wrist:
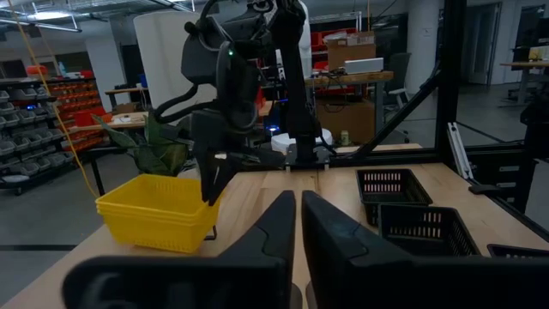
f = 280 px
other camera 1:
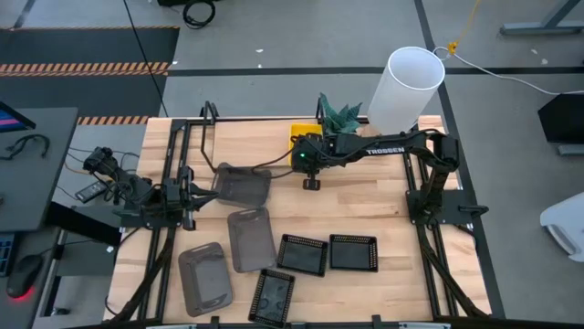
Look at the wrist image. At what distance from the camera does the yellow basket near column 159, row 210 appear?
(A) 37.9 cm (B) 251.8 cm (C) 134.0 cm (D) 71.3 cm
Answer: (A) 37.9 cm
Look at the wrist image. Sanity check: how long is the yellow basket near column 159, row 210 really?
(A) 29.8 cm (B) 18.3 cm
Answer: (B) 18.3 cm
